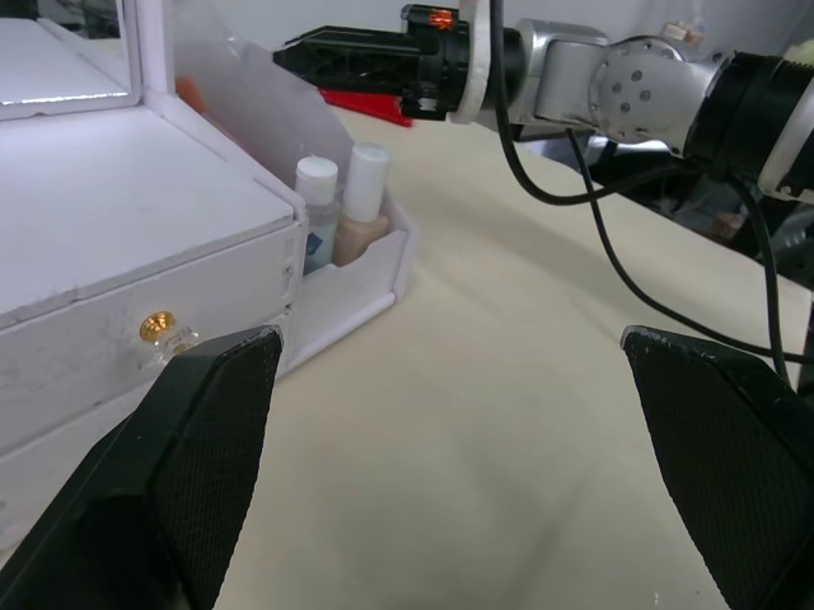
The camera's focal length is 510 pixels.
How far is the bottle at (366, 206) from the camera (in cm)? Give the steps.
Real size ≈ 7.1 cm
Edges: (357, 257), (378, 145)
Size in pixels = √((378 − 357)² + (257 − 145)²) = 114 px
Distance = focal length × real size ÷ size in pixels = 510 × 7.1 ÷ 114 = 31.8 cm
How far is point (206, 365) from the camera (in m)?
0.07
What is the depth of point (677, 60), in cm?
26.4
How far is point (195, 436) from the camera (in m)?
0.06
